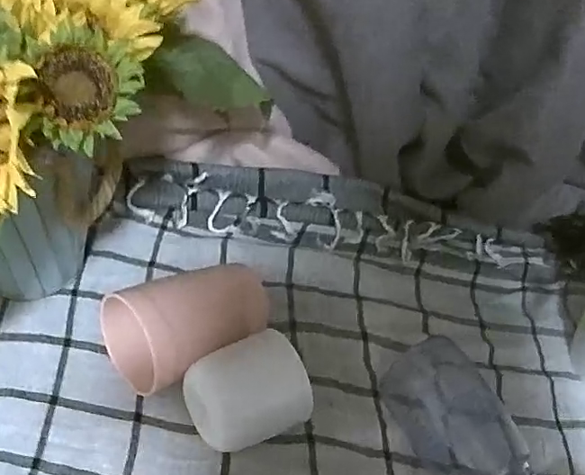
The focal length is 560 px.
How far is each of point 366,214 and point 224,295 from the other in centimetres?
20.7

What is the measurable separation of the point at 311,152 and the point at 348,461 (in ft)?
1.03

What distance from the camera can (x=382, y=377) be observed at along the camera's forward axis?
422 millimetres

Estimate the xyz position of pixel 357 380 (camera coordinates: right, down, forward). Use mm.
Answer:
(53, 107, 415)

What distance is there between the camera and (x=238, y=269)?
1.307 ft

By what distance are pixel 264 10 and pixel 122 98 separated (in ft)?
0.86

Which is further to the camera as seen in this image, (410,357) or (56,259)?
(410,357)

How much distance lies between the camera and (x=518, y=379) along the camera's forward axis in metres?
0.45

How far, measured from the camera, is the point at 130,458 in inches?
12.75

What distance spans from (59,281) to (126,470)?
17.6 centimetres

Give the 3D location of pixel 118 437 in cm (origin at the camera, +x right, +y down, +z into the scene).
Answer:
(-11.2, 13.2, 33.3)

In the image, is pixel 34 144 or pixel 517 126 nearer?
pixel 34 144

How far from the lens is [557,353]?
0.49 metres

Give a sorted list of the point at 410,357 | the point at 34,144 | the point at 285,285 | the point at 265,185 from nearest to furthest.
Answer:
the point at 34,144, the point at 410,357, the point at 285,285, the point at 265,185

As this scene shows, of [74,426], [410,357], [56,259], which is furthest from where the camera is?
[410,357]

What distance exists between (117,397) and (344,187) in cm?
29.6

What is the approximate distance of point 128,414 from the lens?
349 mm

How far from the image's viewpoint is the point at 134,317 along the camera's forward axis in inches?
14.22

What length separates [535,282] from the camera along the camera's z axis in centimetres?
55.6

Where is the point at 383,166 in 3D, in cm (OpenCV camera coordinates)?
(8.9, -6.8, 52.6)

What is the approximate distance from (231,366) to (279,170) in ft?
0.82

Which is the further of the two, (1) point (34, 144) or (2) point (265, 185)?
(2) point (265, 185)

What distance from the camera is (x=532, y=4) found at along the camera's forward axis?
16.04 inches
